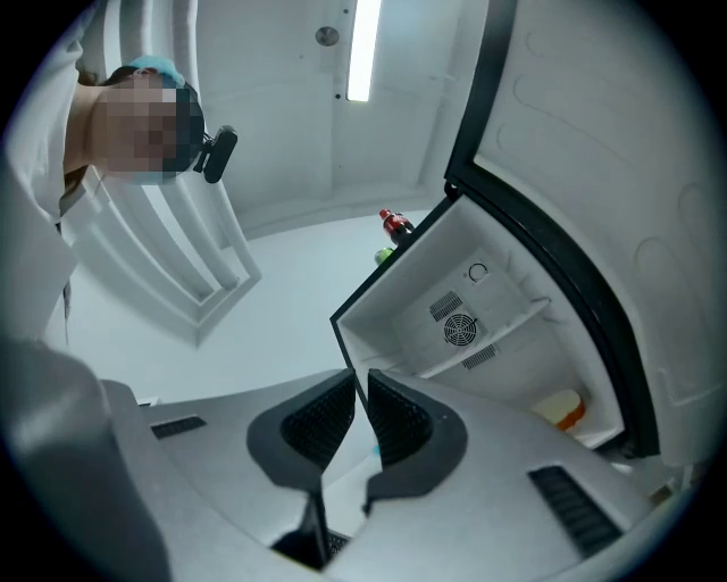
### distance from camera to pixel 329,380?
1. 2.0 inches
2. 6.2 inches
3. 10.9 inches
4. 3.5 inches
4

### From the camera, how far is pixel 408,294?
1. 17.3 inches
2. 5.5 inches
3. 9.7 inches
1

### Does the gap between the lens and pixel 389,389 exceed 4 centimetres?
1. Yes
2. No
1

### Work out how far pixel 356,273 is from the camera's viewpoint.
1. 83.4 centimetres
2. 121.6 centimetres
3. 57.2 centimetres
2

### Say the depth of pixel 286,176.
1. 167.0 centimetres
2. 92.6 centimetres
1

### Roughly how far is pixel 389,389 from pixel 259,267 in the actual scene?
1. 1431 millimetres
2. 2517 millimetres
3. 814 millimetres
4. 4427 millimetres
1

